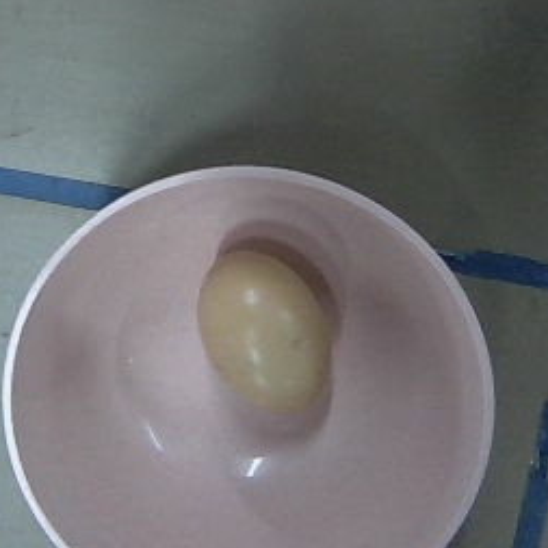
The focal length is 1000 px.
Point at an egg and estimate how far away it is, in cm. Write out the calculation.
Location: (267, 323)
Edge pixels: (217, 258), (313, 402)
Apparent size = √((313 - 217)² + (402 - 258)²) = 173 px
Physical size ≈ 5.9 cm
Depth = focal length × physical size / apparent size = 1000 × 5.9 / 173 = 34.1 cm
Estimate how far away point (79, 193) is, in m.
0.37
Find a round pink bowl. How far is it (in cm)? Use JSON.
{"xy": [232, 518], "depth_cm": 36.1}
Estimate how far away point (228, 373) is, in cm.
35.2
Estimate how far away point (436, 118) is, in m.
0.36
